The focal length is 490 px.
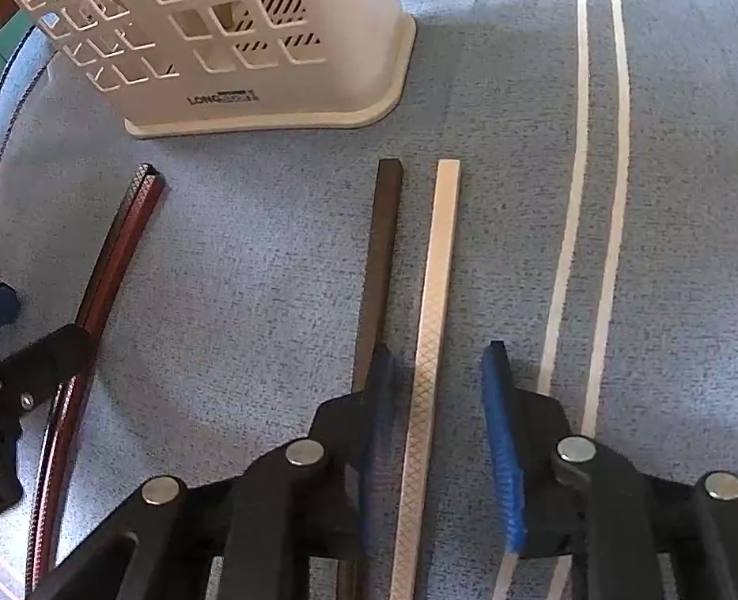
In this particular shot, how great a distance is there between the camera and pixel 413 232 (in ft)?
0.48

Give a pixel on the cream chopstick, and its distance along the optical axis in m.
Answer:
[438, 293], 0.135 m

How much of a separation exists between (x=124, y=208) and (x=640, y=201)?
7.44 inches

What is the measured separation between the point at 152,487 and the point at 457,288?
9.6cm

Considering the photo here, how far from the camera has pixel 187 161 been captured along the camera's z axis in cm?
18.4

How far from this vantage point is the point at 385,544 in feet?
0.39

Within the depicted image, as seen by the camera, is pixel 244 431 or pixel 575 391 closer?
pixel 575 391

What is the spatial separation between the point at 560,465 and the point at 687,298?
2.76 inches

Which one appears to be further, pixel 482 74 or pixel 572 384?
pixel 482 74

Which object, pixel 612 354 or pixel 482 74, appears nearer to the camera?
pixel 612 354

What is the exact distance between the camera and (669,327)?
0.369ft

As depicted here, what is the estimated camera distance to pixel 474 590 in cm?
10.9

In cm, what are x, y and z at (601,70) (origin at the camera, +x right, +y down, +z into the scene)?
(7.7, -7.7, 13.7)

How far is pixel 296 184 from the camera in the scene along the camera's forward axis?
0.537 feet

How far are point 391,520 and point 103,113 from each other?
22.3 centimetres

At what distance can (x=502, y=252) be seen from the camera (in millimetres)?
135

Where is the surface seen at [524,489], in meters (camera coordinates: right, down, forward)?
(0.025, 0.033, 0.076)

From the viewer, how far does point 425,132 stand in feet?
0.51
